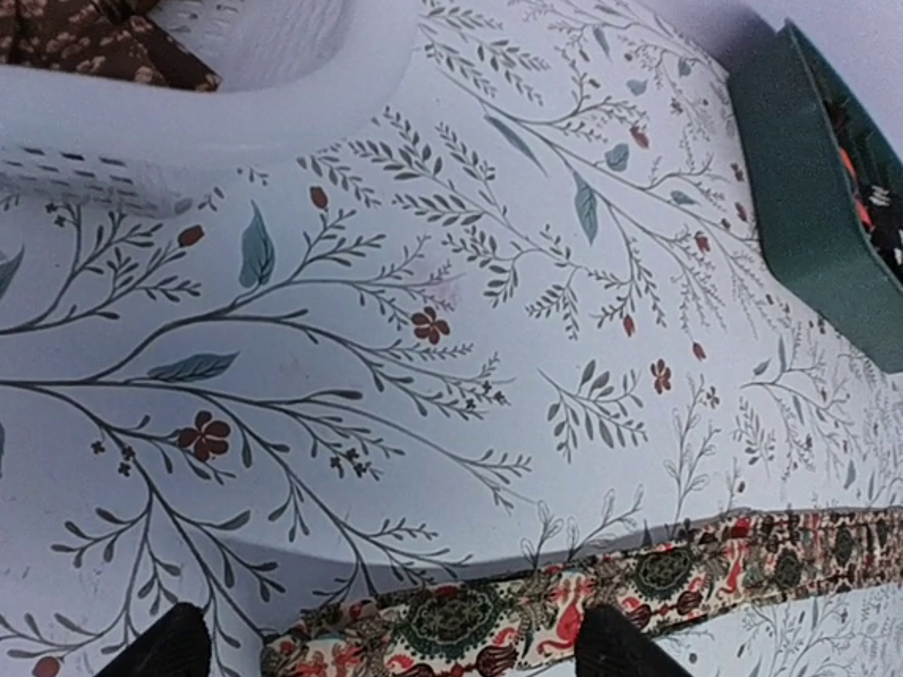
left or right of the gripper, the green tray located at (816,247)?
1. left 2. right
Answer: 2
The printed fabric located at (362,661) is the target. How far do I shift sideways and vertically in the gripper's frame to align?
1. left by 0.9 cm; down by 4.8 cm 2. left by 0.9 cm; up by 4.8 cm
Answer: 1
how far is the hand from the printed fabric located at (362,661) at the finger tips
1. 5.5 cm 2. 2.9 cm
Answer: 1
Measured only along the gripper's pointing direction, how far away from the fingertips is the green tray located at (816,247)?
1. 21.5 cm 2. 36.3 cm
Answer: 1
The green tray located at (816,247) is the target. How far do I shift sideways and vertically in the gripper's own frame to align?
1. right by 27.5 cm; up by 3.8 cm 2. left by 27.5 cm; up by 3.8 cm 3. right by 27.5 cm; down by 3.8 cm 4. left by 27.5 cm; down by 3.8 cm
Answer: 1
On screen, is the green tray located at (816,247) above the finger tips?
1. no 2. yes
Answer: 2
